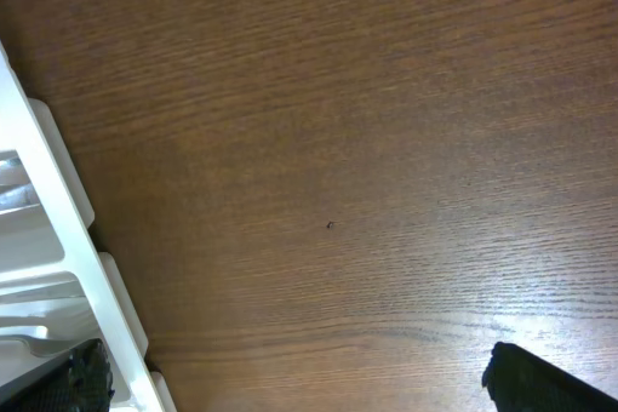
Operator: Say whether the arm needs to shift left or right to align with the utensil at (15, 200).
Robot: left
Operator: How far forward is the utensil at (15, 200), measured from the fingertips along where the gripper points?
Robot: 16.8cm
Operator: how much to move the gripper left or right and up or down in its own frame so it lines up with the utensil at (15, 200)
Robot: 19.0cm to the left, then 2.7cm down
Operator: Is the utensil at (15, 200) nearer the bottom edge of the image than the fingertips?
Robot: no
